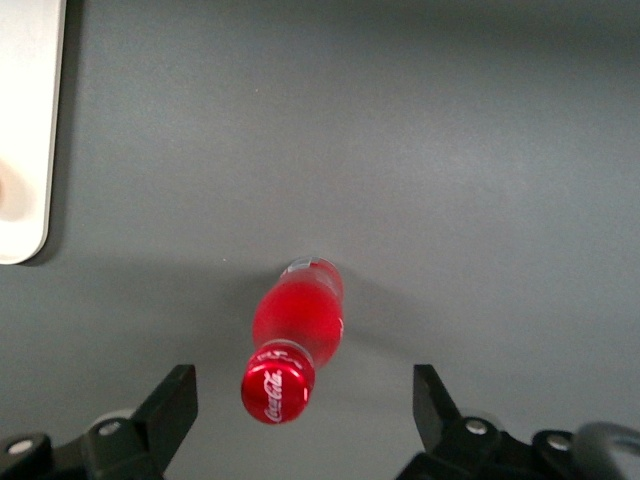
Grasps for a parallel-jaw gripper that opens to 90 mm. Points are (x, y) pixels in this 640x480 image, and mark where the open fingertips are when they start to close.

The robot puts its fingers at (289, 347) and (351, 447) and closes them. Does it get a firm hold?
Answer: No

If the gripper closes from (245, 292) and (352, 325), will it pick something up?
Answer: No

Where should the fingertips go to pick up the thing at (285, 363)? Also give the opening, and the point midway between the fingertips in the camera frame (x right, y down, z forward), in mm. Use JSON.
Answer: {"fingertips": [[230, 344], [336, 376]], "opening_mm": 49, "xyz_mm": [-18, 53, 171]}

